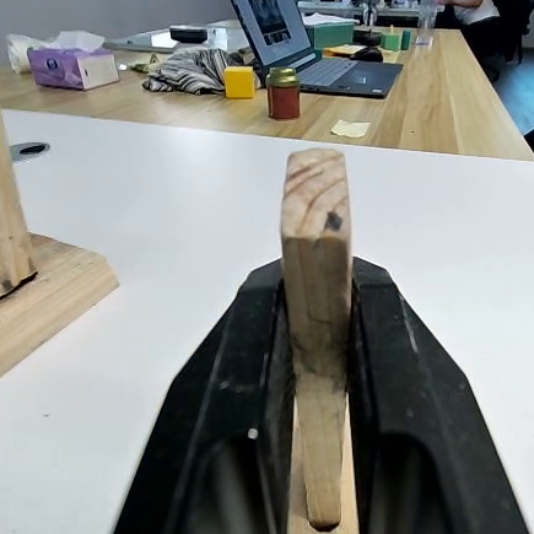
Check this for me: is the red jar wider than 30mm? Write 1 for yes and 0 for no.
1

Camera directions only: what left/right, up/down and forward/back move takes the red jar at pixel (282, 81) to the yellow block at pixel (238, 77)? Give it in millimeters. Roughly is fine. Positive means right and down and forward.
[-84, -53, +100]

